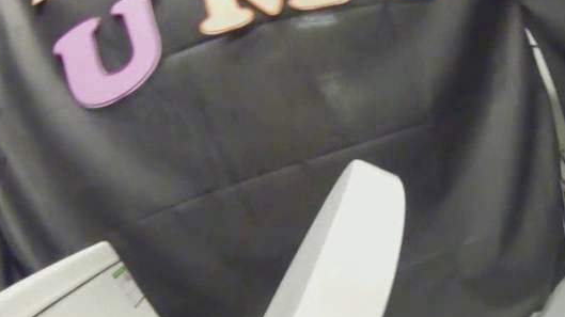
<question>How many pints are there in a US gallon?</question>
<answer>There are 8 pints in a US gallon.</answer>
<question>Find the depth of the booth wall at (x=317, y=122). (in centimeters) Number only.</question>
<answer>70.6</answer>
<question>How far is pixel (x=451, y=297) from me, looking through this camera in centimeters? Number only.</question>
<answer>70.7</answer>
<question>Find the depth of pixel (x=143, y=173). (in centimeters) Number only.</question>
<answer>72.8</answer>
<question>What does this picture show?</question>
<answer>It shows two white objects in front of a dark fabric backdrop decorated with colourful letters.</answer>
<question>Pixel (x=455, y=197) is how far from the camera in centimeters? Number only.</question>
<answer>71.6</answer>
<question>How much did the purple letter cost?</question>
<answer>I can't tell what the letter cost from a photo.</answer>
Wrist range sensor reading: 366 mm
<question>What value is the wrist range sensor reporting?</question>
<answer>The wrist range sensor is reporting 366 mm.</answer>
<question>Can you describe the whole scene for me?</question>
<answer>A dark cloth hangs across most of the view, with large decorative letters along its top. In front of it, a smooth white piece with a rounded end sticks up, and another white object with a small green and white label sits at the lower left.</answer>
